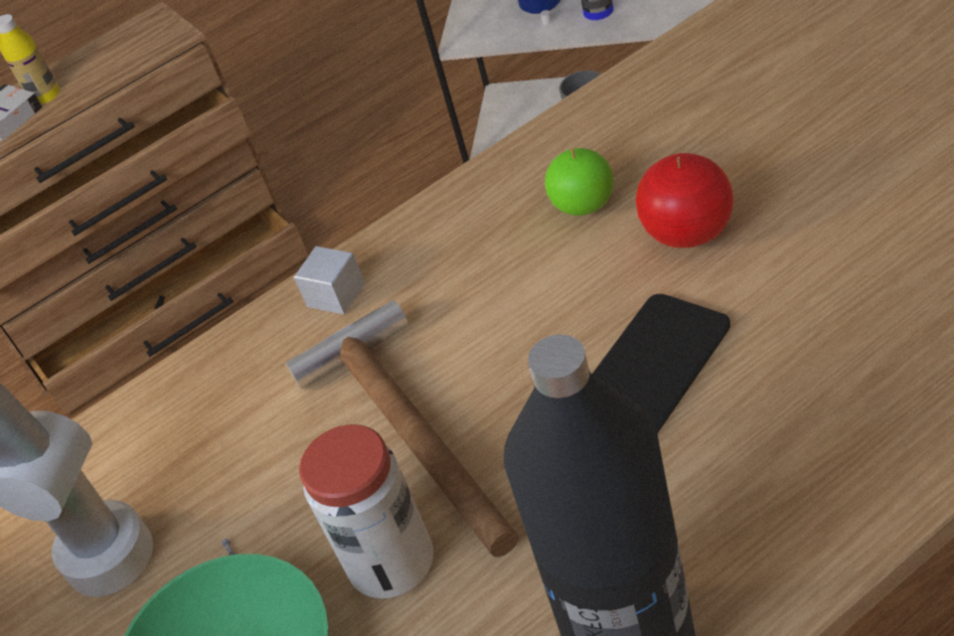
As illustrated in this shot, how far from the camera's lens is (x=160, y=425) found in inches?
44.79

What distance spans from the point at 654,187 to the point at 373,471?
38.3cm

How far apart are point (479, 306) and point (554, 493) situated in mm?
468

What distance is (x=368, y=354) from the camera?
110.9 cm

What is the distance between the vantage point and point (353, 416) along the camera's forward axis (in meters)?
1.096

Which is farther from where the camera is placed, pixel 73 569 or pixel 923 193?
pixel 923 193

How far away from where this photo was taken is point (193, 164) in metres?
2.125

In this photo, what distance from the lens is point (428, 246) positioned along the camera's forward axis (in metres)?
1.222

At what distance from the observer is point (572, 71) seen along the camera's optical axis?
255.3 centimetres

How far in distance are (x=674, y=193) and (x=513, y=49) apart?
1.167m

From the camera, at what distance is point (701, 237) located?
1.109 meters

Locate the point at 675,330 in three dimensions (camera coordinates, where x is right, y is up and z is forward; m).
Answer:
(0.164, -0.010, 1.073)

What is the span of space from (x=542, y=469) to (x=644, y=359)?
14.88 inches

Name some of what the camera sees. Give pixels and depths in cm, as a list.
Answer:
- hammer (404, 417): 104.9 cm
- block (329, 279): 115.8 cm

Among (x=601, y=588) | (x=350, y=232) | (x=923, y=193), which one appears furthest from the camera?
(x=350, y=232)

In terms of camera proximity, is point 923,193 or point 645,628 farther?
point 923,193

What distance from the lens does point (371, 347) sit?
1142 mm

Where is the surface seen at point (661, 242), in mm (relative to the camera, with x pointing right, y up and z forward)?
(161, 66, 1135)
